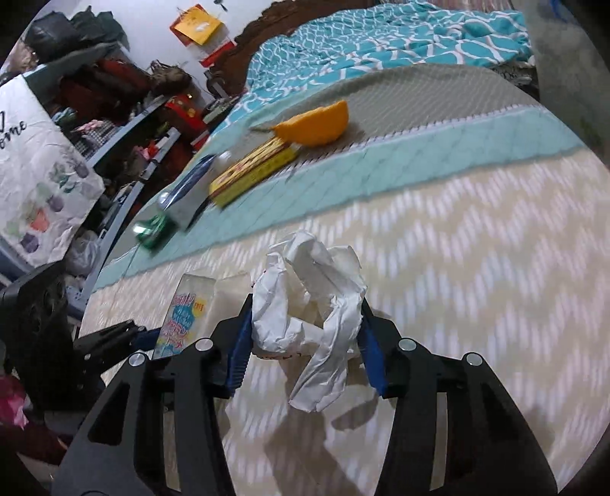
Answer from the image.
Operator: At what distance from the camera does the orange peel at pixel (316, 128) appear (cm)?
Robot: 23.8 cm
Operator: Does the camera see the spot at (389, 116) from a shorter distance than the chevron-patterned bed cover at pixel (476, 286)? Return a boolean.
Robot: false
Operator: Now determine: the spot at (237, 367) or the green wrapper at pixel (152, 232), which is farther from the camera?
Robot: the green wrapper at pixel (152, 232)
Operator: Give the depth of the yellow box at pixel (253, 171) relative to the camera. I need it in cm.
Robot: 27.6 cm
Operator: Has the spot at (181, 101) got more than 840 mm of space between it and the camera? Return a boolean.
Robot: true
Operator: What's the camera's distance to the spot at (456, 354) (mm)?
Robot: 91 mm
